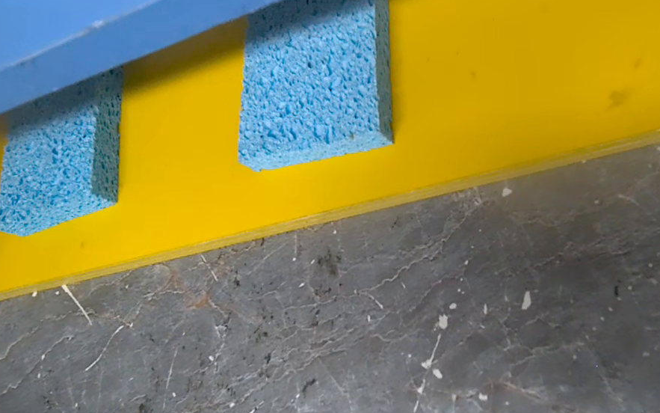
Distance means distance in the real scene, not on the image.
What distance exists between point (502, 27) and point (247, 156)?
131mm

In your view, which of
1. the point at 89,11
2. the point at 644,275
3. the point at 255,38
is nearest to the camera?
the point at 89,11

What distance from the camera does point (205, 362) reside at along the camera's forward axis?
0.877 feet

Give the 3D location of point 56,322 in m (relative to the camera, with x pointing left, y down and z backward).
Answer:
(0.154, 0.064, -0.329)

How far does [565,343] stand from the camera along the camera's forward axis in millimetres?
181

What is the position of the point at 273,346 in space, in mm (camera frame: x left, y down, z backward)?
(24, 63, -249)

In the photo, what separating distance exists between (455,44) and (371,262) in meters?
0.102

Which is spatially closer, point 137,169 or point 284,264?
point 284,264

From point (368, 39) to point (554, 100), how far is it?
8.8cm

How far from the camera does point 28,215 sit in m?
0.320

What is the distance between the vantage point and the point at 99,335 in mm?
309

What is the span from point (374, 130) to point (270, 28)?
8.5cm

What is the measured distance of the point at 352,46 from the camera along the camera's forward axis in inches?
9.31

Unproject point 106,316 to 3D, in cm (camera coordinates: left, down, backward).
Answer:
(12.0, 5.8, -31.0)

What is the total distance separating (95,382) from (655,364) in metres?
0.281

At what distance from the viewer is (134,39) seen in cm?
12.8

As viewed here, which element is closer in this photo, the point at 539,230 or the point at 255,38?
the point at 539,230

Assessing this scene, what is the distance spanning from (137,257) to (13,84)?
16.0 cm

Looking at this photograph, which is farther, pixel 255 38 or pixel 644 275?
pixel 255 38

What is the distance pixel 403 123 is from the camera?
23.1 centimetres

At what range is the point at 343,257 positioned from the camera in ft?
0.795

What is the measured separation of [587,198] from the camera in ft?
0.623

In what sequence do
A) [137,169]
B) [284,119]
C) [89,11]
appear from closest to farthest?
[89,11] < [284,119] < [137,169]
